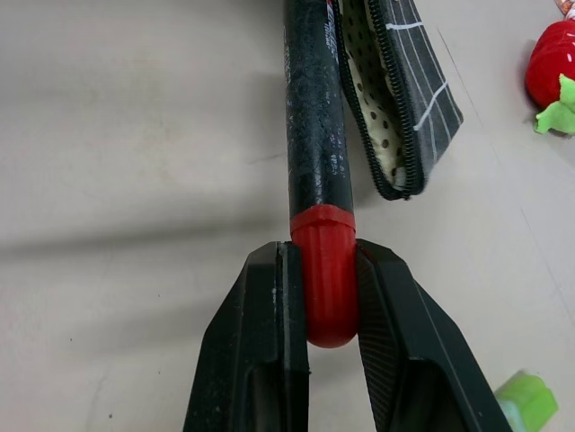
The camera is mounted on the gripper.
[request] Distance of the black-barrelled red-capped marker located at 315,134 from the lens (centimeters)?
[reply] 10.1
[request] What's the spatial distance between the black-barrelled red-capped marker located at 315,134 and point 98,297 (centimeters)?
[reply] 10.0
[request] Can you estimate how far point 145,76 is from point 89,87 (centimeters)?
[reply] 2.6
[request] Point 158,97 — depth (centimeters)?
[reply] 16.9
